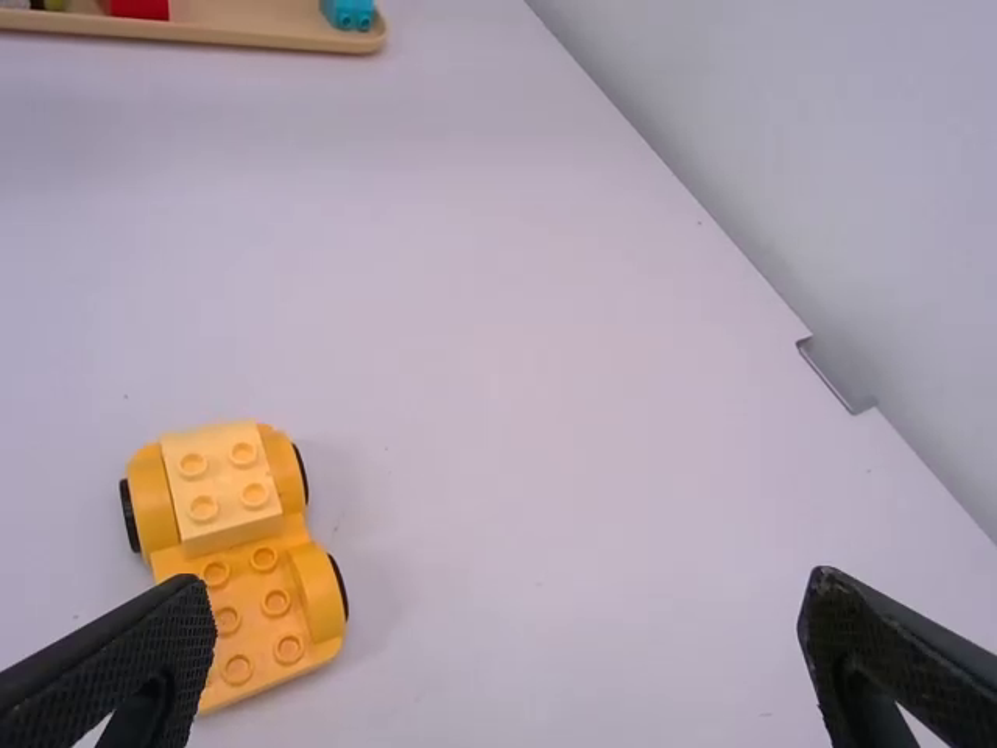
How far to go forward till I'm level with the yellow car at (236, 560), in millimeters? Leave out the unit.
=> 91
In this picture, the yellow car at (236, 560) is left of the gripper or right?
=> left
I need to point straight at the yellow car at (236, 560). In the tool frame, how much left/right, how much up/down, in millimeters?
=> 92 left; 74 down
